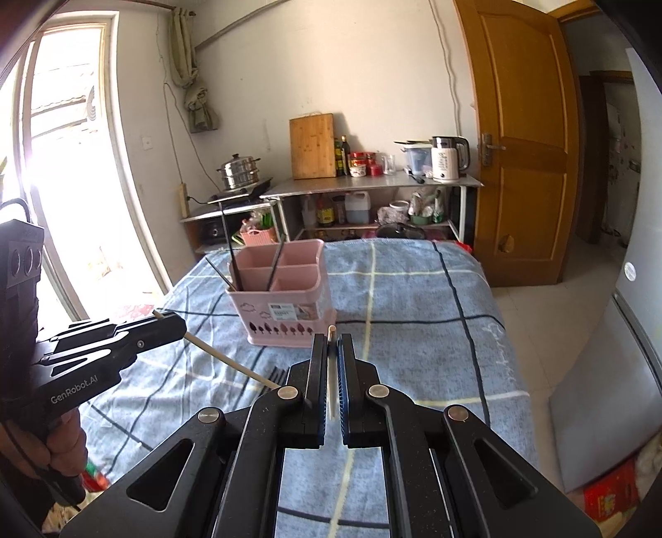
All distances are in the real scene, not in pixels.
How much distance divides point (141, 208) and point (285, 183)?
96.6 centimetres

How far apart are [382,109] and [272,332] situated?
158.6cm

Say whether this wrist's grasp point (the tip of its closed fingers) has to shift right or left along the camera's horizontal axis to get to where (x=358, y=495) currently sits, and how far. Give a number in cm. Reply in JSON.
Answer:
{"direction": "right", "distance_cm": 2.9}

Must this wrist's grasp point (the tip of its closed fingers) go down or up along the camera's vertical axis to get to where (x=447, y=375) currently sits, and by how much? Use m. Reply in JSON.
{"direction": "down", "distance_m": 0.096}

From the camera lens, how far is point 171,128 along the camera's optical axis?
127.9cm

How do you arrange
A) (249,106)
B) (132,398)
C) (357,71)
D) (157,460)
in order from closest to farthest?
(157,460) → (132,398) → (357,71) → (249,106)

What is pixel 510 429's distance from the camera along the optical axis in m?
0.205

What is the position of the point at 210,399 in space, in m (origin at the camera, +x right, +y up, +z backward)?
(-0.179, -0.183, -0.324)

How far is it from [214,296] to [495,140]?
4.867ft

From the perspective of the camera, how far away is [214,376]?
36.2cm

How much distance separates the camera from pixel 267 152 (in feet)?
5.476

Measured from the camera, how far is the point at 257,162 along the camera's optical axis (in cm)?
171.0

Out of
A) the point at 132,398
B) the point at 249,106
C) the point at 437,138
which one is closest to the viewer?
the point at 132,398

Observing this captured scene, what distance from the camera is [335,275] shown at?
571 mm

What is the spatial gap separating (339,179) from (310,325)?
1311 mm

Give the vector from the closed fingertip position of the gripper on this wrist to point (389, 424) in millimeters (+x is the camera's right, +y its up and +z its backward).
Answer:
(16, -5, 67)

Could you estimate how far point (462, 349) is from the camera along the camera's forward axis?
330mm

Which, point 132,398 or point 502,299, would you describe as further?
point 502,299

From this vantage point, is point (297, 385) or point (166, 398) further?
point (166, 398)

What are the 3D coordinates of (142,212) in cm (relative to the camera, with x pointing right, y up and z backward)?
(-113.5, 40.0, -120.6)

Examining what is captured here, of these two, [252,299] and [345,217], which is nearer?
[252,299]

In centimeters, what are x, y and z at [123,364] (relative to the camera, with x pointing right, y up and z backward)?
(-11.9, -5.0, -10.6)

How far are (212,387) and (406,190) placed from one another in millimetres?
1650

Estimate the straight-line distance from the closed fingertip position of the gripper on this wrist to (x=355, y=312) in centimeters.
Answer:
32.5

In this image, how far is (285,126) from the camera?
5.076ft

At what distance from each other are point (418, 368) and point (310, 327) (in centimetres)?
17.1

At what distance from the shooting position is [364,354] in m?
0.362
